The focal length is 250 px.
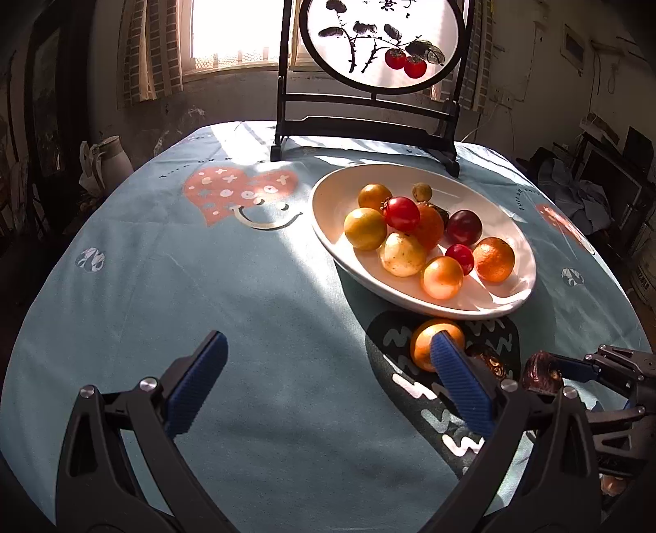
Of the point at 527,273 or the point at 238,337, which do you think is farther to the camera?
the point at 527,273

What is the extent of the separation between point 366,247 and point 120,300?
0.227 meters

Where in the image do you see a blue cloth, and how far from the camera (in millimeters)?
[205, 286], 189 millimeters

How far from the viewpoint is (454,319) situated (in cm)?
15.3

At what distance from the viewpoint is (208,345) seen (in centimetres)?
9.2

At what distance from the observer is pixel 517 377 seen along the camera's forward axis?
148 mm

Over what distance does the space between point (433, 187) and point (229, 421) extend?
1.174 feet

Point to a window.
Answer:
[233,33]

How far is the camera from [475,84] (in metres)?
0.704

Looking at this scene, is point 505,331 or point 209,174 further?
point 209,174

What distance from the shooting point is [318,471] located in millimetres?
105

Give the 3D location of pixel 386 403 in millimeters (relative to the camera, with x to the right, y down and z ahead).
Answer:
(37, 91, 139)

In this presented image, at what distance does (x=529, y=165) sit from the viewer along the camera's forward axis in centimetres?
88.9

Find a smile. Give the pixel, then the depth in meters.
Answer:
(264,226), 0.255 meters

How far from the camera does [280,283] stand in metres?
0.202

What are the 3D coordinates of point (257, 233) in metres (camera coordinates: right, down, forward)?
(-0.071, -0.026, 0.245)

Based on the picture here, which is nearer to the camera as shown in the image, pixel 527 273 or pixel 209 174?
pixel 527 273

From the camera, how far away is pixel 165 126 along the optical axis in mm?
863

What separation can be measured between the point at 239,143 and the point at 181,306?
1.284 ft

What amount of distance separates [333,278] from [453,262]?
10.0 cm
